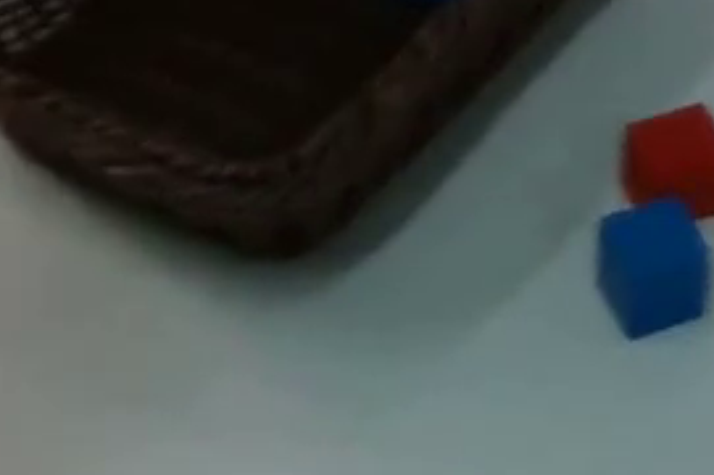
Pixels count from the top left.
The width across the small blue block near (649,254) works out to 3.8 cm.
From where the picture was taken, the red cube near (681,157) is about 53.4 cm away.
The small blue block near (649,254) sits 50.2 cm from the camera.
